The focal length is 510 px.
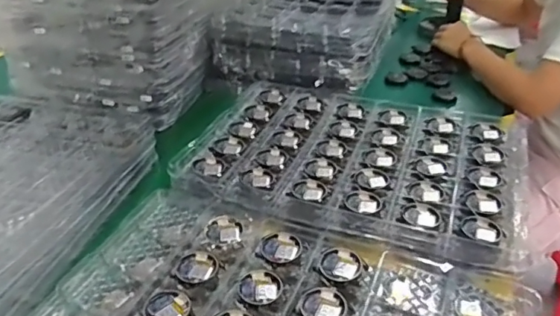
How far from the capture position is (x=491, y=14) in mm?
1218

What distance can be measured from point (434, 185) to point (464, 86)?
439mm

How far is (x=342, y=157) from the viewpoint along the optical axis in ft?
2.343

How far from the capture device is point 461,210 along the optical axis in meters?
0.612

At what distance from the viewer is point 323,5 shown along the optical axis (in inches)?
40.73

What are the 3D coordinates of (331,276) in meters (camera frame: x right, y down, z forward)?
(0.053, 0.122, 0.524)

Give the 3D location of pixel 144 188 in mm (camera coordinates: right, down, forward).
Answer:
(-201, 46, 750)

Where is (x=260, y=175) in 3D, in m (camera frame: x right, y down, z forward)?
(-0.026, 0.023, 0.666)

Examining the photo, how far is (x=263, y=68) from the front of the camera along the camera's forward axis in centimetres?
97.3

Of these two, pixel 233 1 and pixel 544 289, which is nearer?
pixel 233 1

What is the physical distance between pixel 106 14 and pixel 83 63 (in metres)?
0.117

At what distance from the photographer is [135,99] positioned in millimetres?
839

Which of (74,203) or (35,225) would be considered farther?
(74,203)

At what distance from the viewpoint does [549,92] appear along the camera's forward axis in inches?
38.73

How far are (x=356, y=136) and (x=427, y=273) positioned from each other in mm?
272

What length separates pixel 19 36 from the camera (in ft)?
2.723

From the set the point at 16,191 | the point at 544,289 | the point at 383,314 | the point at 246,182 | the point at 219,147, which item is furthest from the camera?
the point at 544,289

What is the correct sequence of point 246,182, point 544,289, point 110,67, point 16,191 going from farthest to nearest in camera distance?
point 544,289
point 110,67
point 246,182
point 16,191

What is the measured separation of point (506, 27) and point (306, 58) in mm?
597

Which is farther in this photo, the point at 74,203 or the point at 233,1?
the point at 233,1

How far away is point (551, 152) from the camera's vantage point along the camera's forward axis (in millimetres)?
1090

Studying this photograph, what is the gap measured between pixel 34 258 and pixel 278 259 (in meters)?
0.255

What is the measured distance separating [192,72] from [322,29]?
249 millimetres
